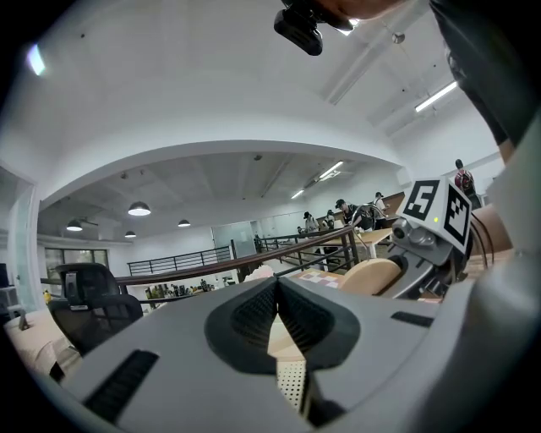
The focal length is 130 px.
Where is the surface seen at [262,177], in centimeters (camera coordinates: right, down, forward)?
(-40.3, -150.8, 483.7)

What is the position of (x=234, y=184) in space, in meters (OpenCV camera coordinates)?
(-1.538, -1.250, 4.935)

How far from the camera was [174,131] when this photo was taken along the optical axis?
1.007 meters

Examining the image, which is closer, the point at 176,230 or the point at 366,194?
the point at 366,194

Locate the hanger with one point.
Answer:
[367, 275]

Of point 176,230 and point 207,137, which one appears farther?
point 176,230

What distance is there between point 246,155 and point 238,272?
4088mm

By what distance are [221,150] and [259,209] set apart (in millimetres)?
4837

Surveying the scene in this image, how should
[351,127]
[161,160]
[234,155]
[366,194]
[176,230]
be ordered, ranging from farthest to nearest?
1. [176,230]
2. [366,194]
3. [234,155]
4. [351,127]
5. [161,160]

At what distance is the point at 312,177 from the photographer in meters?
5.484

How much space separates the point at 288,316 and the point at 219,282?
19.088 feet

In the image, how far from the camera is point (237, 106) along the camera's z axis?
4.318ft

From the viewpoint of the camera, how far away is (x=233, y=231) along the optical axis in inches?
233.33

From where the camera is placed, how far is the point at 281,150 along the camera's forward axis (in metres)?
1.550

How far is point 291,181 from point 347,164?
2403 millimetres

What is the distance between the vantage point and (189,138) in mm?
1047

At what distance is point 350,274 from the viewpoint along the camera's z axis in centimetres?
12.6

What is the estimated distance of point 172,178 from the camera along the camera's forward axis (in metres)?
3.347
